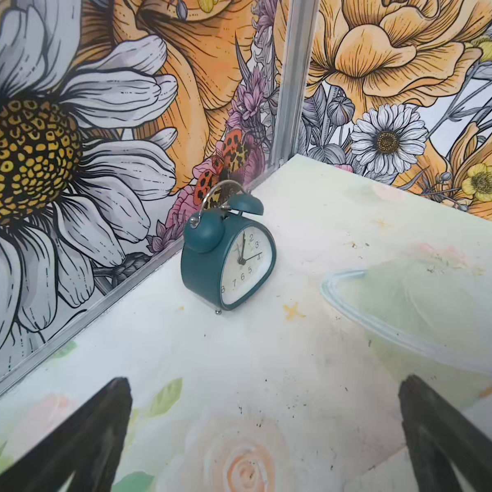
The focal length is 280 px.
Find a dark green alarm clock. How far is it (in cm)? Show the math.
Pixel: (228, 257)
Edges: (190, 290), (262, 205)
Apparent size = √((262 - 190)² + (290 - 205)²) = 111 px
Actual size ≈ 9.4 cm
Depth = focal length · actual size / apparent size = 280 · 9.4 / 111 = 23.7 cm
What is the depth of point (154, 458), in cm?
18.2
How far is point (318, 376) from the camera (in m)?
0.235
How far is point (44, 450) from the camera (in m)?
0.065
